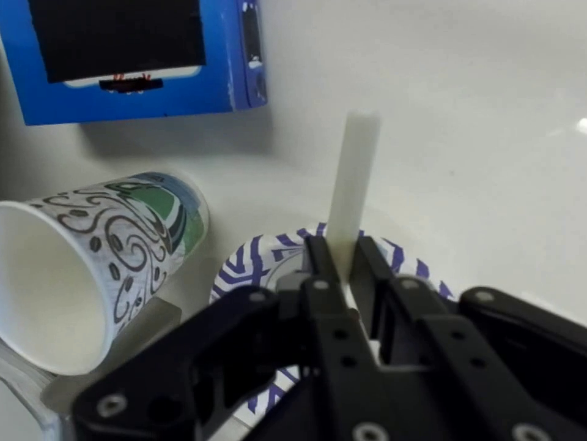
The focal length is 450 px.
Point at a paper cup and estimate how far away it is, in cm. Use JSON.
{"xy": [71, 255], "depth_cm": 19.1}
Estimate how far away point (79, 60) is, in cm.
23.9
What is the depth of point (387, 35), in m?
0.216
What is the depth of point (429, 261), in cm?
24.7
